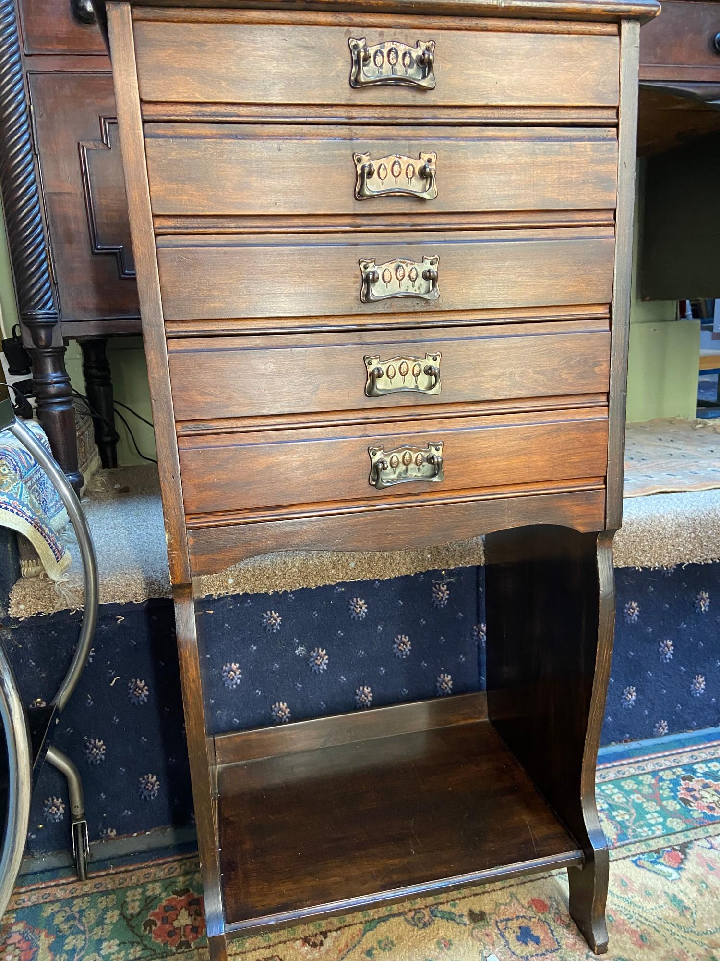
Question: Distance from camera to pixel 606,402 minus distance to the top drawer @ 330,62: what is it in centimeters? Leave out the unit.
Answer: 13.3

Question: Tell me how far into the scene the cabinet side panel @ 622,266 sits, measured from the camera. In centimeters, please. Leave out the unit.
Answer: 97.7

Question: What's the distance from my viewpoint to the bottom drawer @ 389,462 in centimeters? Leave out the unit.
Answer: 96.3

Question: In this picture, how far from the camera is pixel 365,63 in centimeters? Leave out the unit.
Answer: 87.8

